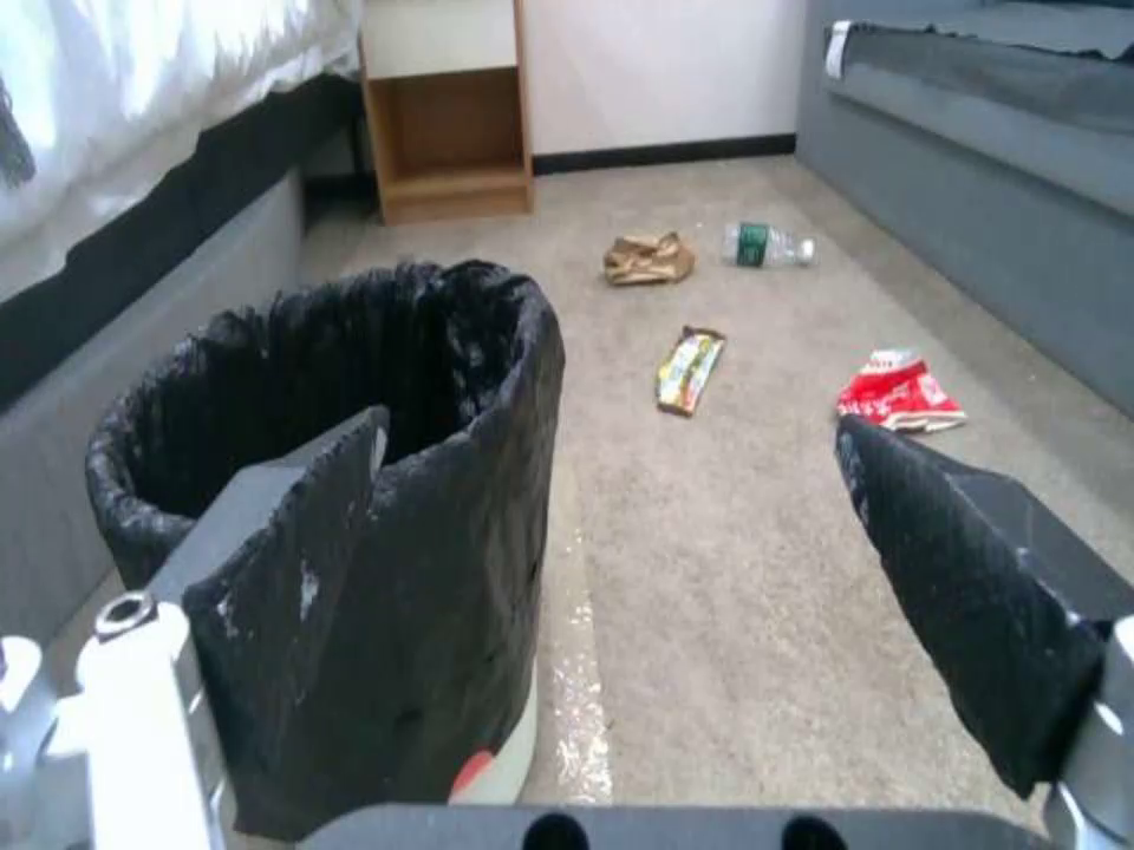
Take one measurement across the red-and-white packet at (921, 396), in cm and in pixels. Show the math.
Real size ≈ 14.7 cm
Edge pixels: (853, 375), (960, 408)
Size in pixels = √((960 - 853)² + (408 - 375)²) = 112 px
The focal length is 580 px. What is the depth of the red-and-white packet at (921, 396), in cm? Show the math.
Distance = focal length × real size / size in pixels = 580 × 14.7 / 112 = 76.1 cm
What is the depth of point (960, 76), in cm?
94.9
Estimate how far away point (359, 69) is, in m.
1.371
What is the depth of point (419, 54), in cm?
134.5
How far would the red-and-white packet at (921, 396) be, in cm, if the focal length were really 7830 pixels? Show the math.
Distance = focal length × real size / size in pixels = 7830 × 14.7 / 112 = 1027.7 cm
